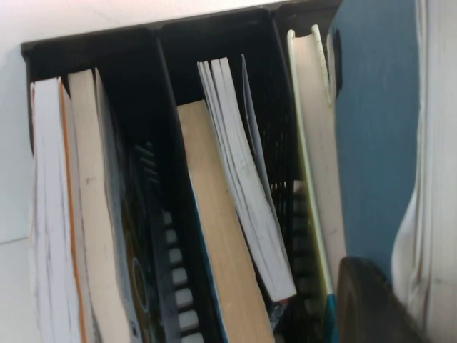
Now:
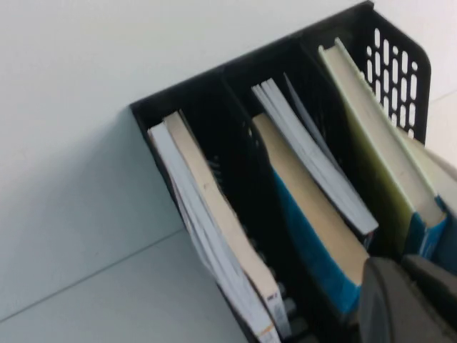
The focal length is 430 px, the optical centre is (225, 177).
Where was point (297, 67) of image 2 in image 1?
[265, 52]
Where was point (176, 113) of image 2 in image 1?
[88, 71]
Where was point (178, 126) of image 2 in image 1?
[84, 89]
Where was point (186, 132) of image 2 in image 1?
[92, 100]
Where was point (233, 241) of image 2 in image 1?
[95, 267]
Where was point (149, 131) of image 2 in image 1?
[32, 85]
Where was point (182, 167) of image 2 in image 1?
[55, 147]
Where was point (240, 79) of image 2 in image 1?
[183, 49]
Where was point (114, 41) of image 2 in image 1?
out of view
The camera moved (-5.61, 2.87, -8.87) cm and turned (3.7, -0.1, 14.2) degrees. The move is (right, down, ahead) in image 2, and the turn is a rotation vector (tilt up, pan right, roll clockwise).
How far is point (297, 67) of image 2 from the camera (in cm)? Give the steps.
Same point in image 1: (265, 52)
Lens distortion: small
With the camera's turn undone = (265, 52) rotated by (-3.7, 0.1, -14.2) degrees = (237, 75)
Shift in x = 237 − 297 = -60 px
Pixels from centre = 237 − 225 = 12 px
Depth = (focal length × move right − pixels from centre × move ahead) / shift = (430 × (-5.61) − 12 × (-8.87)) / (-60) = (-2412.3 − (-106.44)) / (-60) = -2305.86 / (-60) = 38.4 cm
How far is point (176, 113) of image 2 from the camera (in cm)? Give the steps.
Same point in image 1: (88, 71)
Lens distortion: small
With the camera's turn undone = (88, 71) rotated by (-3.7, 0.1, -14.2) degrees = (72, 136)
Shift in x = 72 − 176 = -104 px
Pixels from centre = 72 − 225 = -153 px
Depth = (focal length × move right − pixels from centre × move ahead) / shift = (430 × (-5.61) − (-153) × (-8.87)) / (-104) = (-2412.3 − 1357.11) / (-104) = -3769.41 / (-104) = 36.2 cm
